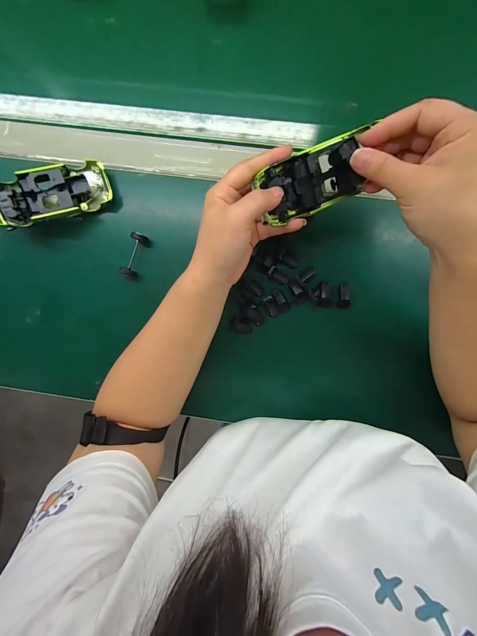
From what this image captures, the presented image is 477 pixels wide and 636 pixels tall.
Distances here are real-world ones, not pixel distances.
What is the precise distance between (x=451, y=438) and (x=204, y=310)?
1.008 feet

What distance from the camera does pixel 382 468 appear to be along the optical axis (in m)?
0.235

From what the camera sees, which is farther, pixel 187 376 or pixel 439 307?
pixel 187 376

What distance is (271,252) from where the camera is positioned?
0.340 metres

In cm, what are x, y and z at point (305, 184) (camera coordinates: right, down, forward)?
(6.2, -12.4, 26.4)

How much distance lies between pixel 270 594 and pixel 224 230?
0.811ft

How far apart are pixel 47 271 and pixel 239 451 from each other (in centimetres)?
32.5

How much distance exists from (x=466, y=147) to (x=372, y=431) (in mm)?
248

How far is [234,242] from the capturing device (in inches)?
9.68

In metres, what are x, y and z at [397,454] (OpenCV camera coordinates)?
(0.136, 0.117, 0.243)

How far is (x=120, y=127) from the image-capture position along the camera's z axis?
347 mm

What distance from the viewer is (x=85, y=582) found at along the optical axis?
174mm

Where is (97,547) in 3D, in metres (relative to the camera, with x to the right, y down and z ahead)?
(-0.097, 0.159, 0.196)

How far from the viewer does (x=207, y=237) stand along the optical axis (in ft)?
0.837

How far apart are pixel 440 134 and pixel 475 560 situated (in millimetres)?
279

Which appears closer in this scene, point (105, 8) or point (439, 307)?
point (439, 307)

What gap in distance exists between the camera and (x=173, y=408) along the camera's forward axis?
0.330 m

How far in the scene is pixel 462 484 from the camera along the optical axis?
205 mm

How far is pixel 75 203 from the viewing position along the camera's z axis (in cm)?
33.4

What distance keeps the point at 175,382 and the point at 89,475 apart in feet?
0.361

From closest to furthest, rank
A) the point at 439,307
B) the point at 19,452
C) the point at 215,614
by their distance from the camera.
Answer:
the point at 215,614
the point at 439,307
the point at 19,452

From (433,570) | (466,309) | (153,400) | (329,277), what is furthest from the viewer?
(329,277)

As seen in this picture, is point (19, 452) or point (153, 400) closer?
point (153, 400)
